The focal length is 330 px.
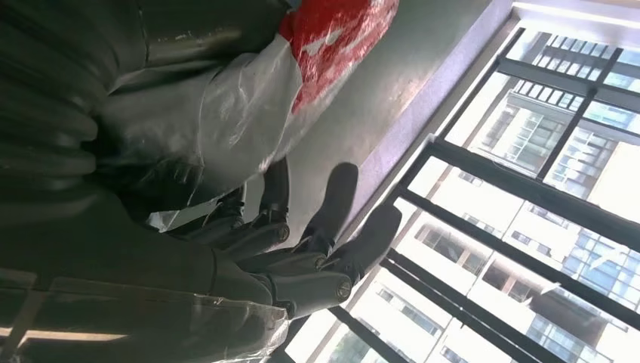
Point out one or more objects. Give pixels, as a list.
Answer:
- bag [227,113]

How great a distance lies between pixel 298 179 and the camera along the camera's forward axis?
57.7 cm

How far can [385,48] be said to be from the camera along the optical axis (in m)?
0.59
